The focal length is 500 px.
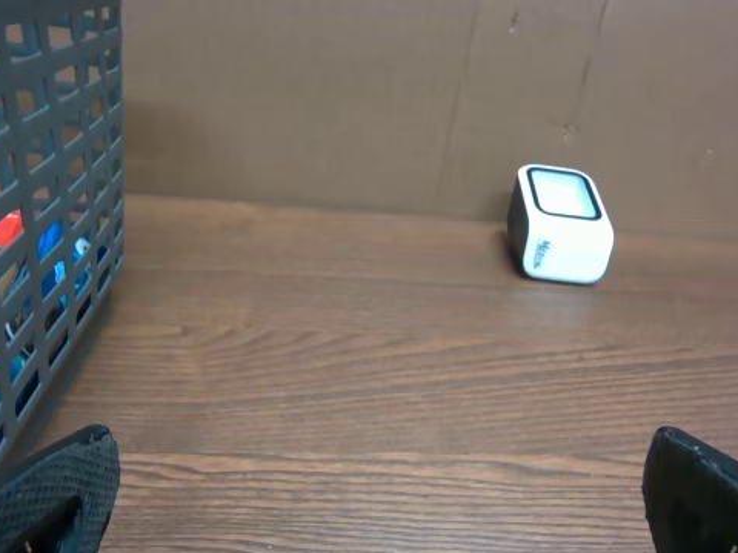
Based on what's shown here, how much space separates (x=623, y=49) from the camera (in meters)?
0.565

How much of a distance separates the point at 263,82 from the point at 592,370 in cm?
44.5

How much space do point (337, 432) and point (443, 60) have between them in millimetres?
429

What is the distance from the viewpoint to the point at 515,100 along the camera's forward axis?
1.917ft

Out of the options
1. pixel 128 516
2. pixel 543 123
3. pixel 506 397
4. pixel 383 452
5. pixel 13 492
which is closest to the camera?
pixel 13 492

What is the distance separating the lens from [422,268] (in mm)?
519

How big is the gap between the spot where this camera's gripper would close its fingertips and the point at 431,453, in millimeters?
234

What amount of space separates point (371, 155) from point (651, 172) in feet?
1.205

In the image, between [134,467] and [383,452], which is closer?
[134,467]

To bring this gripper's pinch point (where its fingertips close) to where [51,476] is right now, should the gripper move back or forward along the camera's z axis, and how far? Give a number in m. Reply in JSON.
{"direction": "back", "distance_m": 0.021}

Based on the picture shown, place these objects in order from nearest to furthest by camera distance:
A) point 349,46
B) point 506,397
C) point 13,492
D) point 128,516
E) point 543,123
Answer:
1. point 13,492
2. point 128,516
3. point 506,397
4. point 349,46
5. point 543,123

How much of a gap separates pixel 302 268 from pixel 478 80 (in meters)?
0.300

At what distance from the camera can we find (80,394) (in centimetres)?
32.1

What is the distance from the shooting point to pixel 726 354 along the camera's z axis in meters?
0.443

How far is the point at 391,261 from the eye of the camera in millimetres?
525

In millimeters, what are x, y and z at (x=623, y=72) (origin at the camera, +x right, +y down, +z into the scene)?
(298, -238, 577)

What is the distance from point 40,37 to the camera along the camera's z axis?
0.676 feet

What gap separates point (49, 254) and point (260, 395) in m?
0.155

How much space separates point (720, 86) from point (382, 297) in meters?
0.500

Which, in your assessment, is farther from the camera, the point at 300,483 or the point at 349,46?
the point at 349,46

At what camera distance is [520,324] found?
0.447m

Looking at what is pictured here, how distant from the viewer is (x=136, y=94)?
551 millimetres

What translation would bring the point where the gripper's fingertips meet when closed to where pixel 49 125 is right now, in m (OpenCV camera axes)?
(-0.145, -0.103, 0.131)

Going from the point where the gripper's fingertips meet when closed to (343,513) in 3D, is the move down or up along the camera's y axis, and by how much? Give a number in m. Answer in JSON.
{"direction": "down", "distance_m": 0.095}

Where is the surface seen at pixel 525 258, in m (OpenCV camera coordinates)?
(0.161, -0.018, 0.513)

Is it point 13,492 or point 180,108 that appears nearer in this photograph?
point 13,492

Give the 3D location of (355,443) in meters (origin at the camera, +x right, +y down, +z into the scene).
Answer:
(-0.008, 0.105, 0.313)
